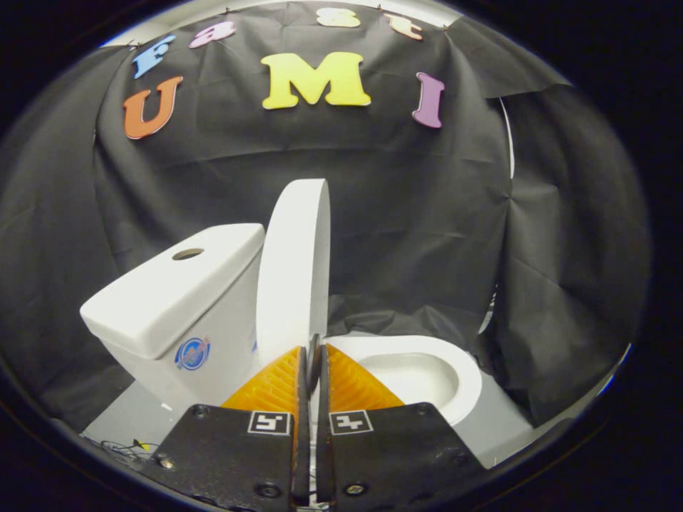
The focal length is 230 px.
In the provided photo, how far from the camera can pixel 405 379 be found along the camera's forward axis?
459 millimetres

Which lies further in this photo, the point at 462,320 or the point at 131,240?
the point at 462,320

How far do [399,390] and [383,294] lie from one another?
69.9cm

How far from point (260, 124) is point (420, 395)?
107.4 centimetres

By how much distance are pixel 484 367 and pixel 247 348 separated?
1113 mm

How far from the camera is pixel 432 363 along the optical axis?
463 mm

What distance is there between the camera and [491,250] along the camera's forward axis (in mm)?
912

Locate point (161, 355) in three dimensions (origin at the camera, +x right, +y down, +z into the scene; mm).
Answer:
(-142, 93, 124)

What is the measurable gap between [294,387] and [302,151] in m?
0.85

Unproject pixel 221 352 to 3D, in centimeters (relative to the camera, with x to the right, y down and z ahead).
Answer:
(-13.7, 13.0, 21.8)

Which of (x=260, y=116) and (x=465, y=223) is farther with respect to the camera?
(x=465, y=223)

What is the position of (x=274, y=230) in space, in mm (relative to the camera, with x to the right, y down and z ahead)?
(-43, -19, 144)

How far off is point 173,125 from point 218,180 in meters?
0.38

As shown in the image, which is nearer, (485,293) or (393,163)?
(393,163)

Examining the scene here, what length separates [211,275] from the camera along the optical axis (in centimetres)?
20.9

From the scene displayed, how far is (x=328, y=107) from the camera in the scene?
662mm

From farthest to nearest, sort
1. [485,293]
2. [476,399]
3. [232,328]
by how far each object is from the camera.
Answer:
[485,293] > [476,399] > [232,328]

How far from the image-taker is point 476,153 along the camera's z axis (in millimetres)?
736

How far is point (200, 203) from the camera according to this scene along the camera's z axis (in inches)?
31.50

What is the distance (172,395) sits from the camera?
0.14 metres

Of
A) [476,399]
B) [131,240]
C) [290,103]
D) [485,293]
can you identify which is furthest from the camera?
[485,293]

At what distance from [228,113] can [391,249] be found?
95.7 cm

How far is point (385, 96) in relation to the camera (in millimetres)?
646
